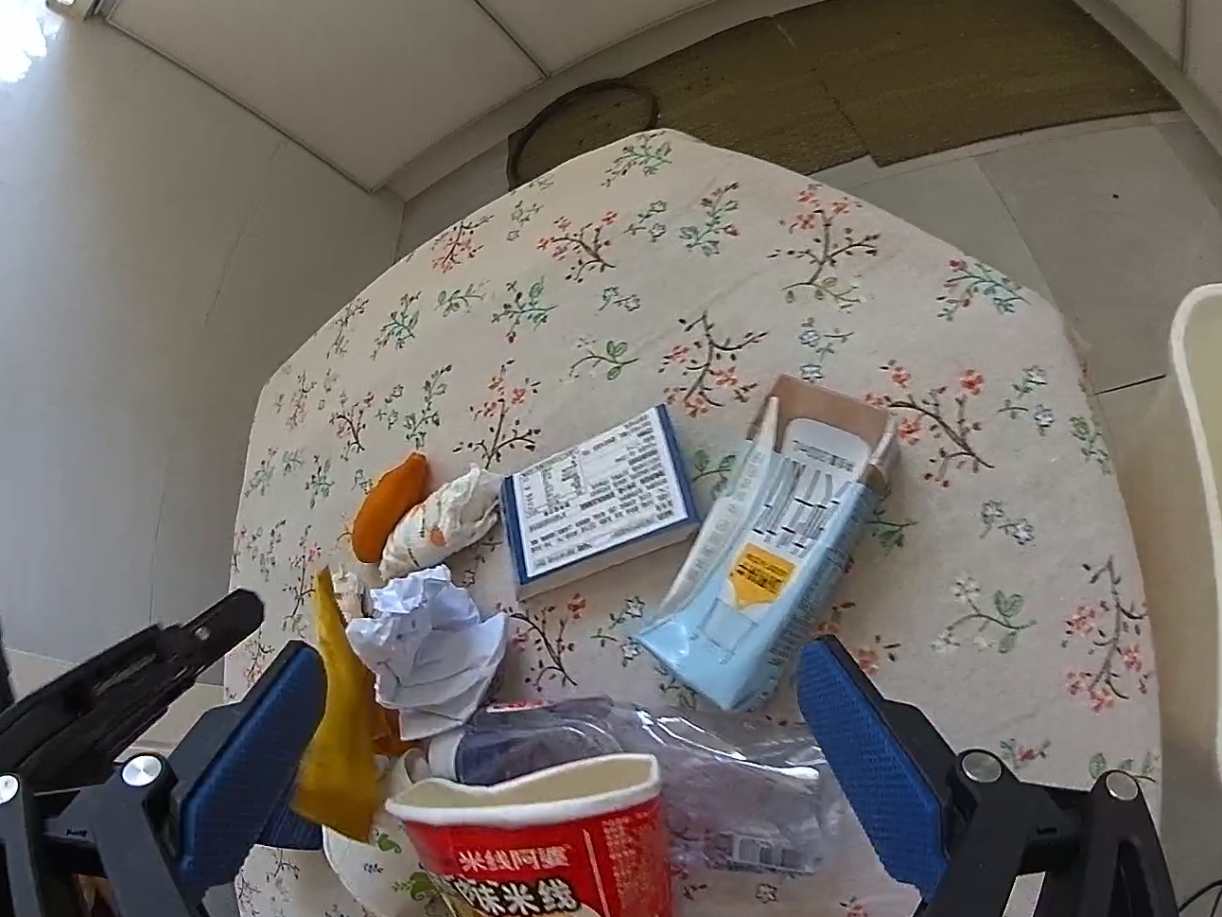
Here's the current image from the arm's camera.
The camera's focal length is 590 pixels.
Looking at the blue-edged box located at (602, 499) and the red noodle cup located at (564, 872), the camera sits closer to the red noodle cup.
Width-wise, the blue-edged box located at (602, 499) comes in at 5.8cm.
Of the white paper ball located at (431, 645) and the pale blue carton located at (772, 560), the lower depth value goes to the pale blue carton.
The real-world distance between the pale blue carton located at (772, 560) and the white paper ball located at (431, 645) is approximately 15.3cm.
